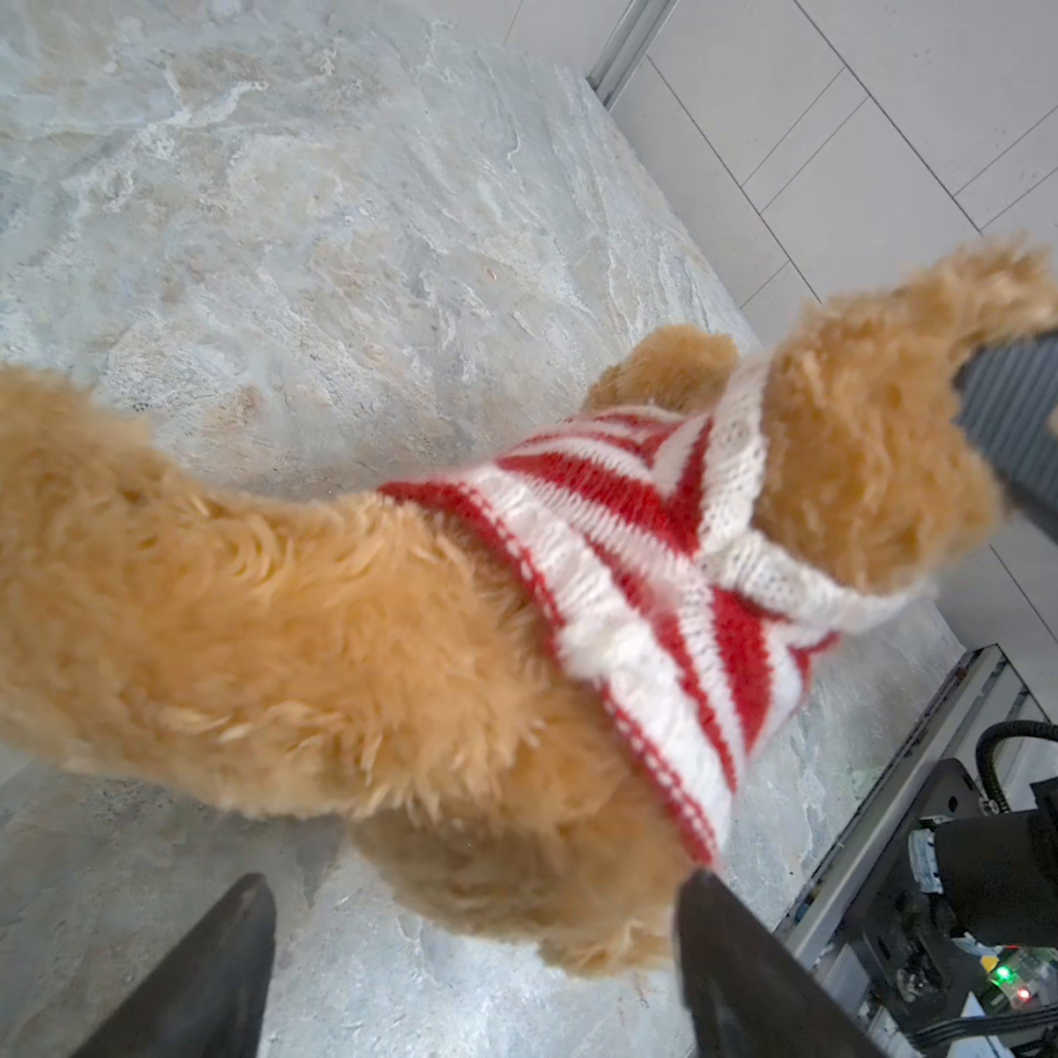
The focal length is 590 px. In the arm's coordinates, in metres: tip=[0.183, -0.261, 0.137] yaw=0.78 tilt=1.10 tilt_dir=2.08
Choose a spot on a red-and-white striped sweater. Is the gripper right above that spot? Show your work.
Red-and-white striped sweater: at (689, 614)
Spot straight below the gripper: (274, 940)
Offset right in the image ≈ 0.029 m
Offset up in the image ≈ 0.042 m
Image right, in the arm's axes = (cos(yaw), sin(yaw)) = (cos(0.78), sin(0.78)) = (0.711, 0.703)
Image up, in the arm's axes = (-sin(yaw), cos(yaw)) = (-0.703, 0.711)
Move = offset right * image right + offset up * image up = 0.029 * (0.711, 0.703) + 0.042 * (-0.703, 0.711) = (-0.009, 0.050) m
Goal = tip + move = (0.183, -0.261) + (-0.009, 0.050) = (0.174, -0.211) m
Distance to move = sqrt((-0.009)^2 + 0.050^2) = 0.051 m
Lined up (within 0.02 m)? 0.051 >= 0.02, so no
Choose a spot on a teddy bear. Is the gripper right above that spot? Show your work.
Teddy bear: at (495, 659)
Spot straight below the gripper: (274, 940)
Offset right in the image ≈ 0.001 m
Offset up in the image ≈ 0.037 m
Image right, in the arm's axes = (cos(yaw), sin(yaw)) = (cos(0.78), sin(0.78)) = (0.711, 0.703)
Image up, in the arm's axes = (-sin(yaw), cos(yaw)) = (-0.703, 0.711)
Move = offset right * image right + offset up * image up = 0.001 * (0.711, 0.703) + 0.037 * (-0.703, 0.711) = (-0.025, 0.027) m
Goal = tip + move = (0.183, -0.261) + (-0.025, 0.027) = (0.158, -0.234) m
Distance to move = sqrt((-0.025)^2 + 0.027^2) = 0.037 m
Lined up (within 0.02 m)? 0.037 >= 0.02, so no
